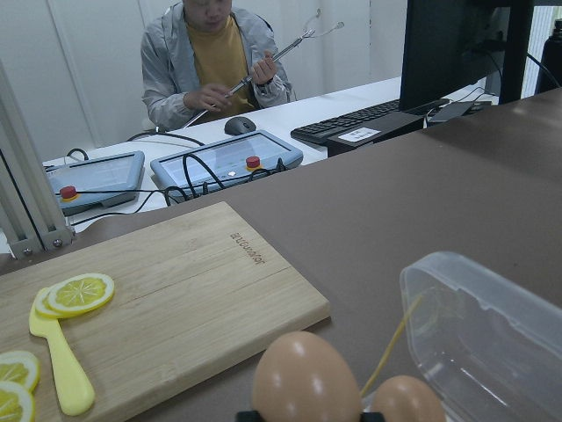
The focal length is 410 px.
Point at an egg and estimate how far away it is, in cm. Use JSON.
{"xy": [305, 382], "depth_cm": 14.4}
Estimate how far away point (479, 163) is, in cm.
60.6
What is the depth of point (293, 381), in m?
0.15
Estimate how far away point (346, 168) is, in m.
0.64
